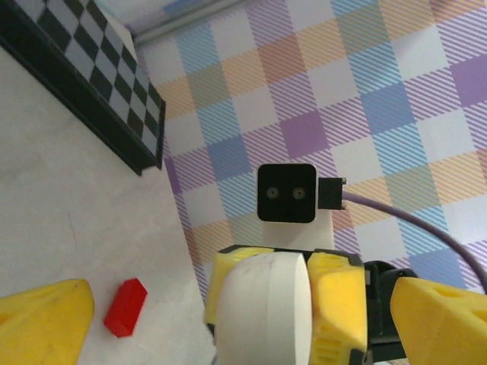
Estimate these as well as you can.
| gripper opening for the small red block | 1.5 inches |
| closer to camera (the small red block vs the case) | the case |
